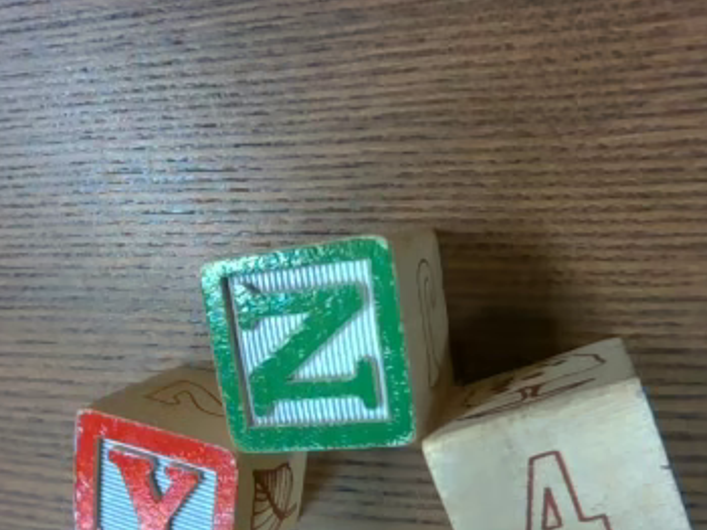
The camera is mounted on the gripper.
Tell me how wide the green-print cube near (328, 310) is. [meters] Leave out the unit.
0.036
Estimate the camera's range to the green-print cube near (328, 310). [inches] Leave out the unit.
3.6
